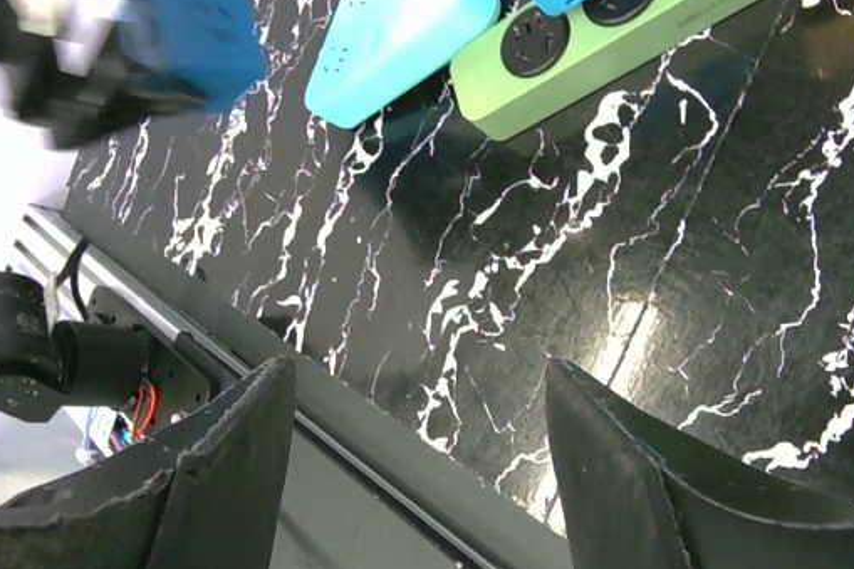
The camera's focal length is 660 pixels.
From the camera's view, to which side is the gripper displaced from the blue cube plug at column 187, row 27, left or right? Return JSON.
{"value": "right"}
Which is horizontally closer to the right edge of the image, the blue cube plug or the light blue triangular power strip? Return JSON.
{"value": "the light blue triangular power strip"}
